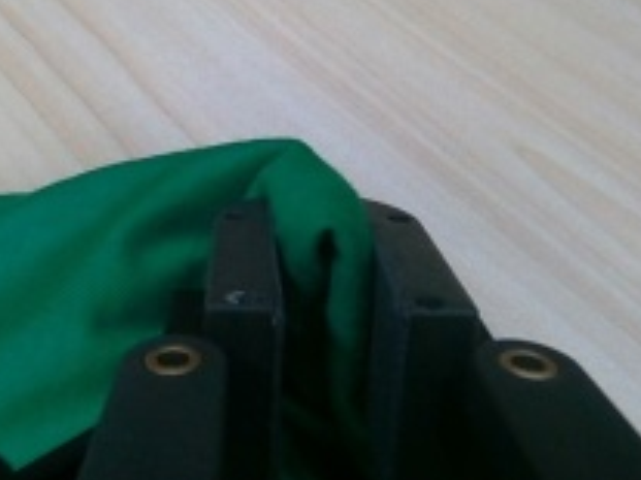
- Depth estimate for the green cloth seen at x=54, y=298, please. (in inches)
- ~5.2 in
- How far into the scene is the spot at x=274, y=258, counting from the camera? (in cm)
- ~8.7 cm
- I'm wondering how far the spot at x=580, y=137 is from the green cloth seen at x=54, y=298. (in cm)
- ~13.3 cm
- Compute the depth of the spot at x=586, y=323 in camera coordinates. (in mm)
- ~158 mm
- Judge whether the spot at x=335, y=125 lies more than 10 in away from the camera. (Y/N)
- N
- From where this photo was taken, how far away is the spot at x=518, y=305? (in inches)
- ~6.2 in
